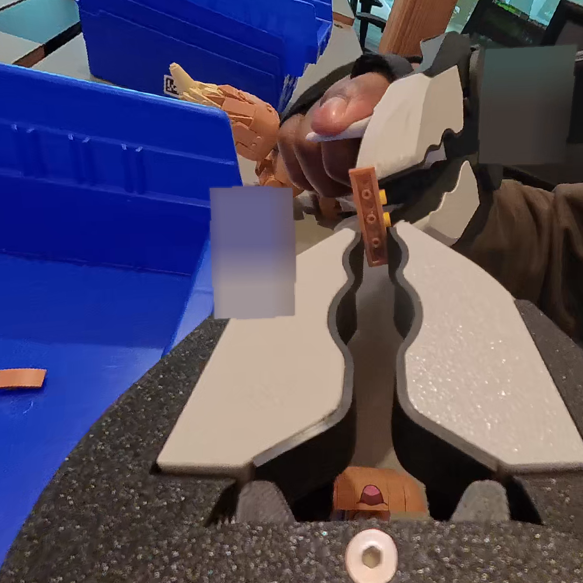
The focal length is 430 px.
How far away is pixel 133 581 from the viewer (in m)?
0.055

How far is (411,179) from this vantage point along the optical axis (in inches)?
7.35

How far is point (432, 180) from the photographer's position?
0.182 meters

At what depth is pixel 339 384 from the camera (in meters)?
0.077

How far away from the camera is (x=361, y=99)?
162 mm

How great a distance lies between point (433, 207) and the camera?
153 millimetres

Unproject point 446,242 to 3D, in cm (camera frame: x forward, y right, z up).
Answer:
(16.4, 6.5, 2.0)

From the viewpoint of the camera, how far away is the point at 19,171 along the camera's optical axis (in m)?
0.245

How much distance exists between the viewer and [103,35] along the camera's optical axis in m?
0.662

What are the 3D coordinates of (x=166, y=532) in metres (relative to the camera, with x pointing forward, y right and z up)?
(0.062, -0.014, -0.030)

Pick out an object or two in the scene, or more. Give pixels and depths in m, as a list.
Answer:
- brown tile (19,379): 0.215 m
- thin brown studded plate (369,216): 0.131 m
- large blue bin (27,149): 0.238 m
